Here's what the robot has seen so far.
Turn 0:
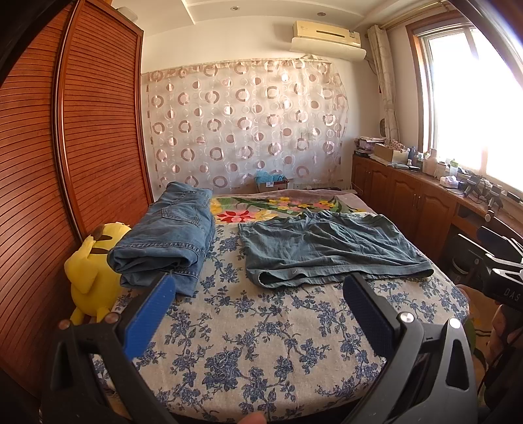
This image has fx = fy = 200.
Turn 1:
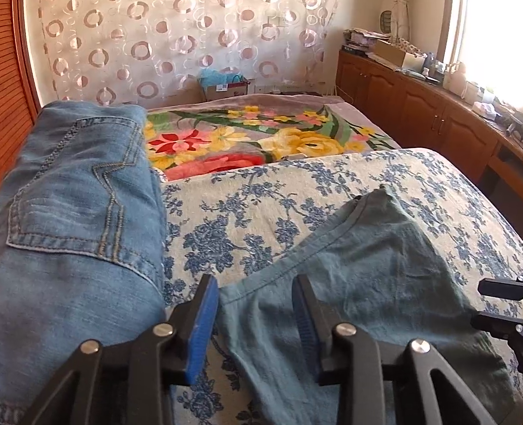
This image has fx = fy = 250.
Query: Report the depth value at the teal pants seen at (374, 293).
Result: approximately 18.7 cm
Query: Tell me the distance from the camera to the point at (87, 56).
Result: approximately 121.7 cm
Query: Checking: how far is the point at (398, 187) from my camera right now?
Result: approximately 31.7 cm
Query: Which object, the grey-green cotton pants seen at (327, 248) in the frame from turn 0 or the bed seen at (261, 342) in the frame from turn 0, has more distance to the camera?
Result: the grey-green cotton pants
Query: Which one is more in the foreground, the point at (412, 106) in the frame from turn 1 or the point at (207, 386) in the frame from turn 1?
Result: the point at (207, 386) in the frame from turn 1
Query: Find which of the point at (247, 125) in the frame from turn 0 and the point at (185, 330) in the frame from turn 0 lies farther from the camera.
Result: the point at (247, 125) in the frame from turn 0
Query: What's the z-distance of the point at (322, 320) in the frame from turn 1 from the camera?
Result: approximately 8.3 cm
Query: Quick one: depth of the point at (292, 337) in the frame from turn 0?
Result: approximately 24.5 cm
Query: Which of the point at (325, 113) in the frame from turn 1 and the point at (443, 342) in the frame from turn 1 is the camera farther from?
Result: the point at (325, 113) in the frame from turn 1
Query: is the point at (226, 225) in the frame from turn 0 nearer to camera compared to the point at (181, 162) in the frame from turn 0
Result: yes
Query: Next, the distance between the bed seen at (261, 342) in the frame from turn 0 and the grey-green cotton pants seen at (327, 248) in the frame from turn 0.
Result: approximately 25.7 cm
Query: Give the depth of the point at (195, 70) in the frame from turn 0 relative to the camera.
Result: approximately 167.0 cm
